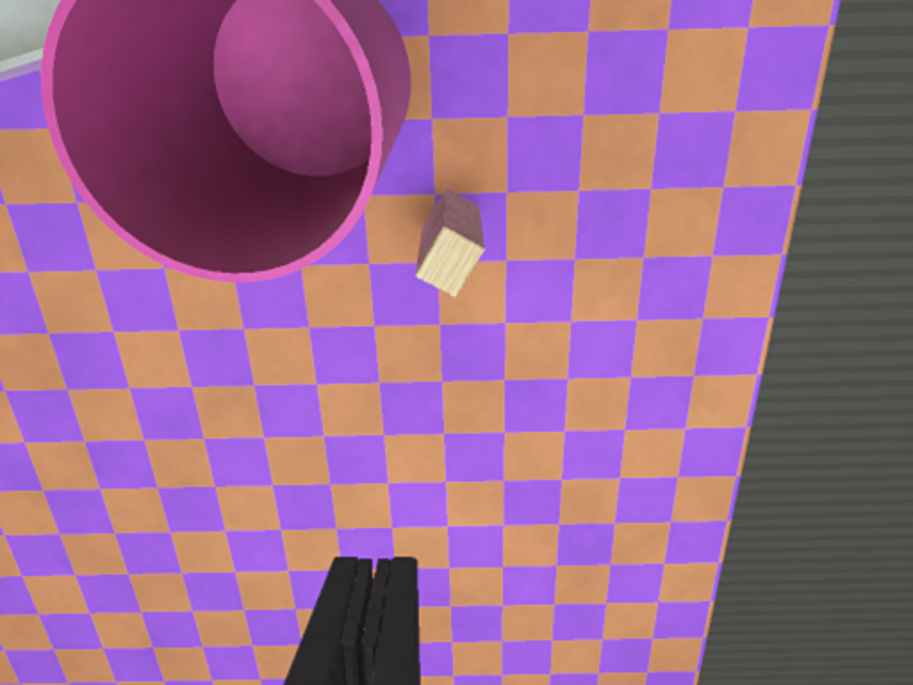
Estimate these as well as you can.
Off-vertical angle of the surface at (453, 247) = 89 degrees
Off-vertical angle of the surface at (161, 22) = 0 degrees
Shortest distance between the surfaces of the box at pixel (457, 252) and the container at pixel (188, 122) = 39 millimeters
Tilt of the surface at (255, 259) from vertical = 0 degrees
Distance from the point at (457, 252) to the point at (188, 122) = 141 millimeters
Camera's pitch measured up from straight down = 27 degrees
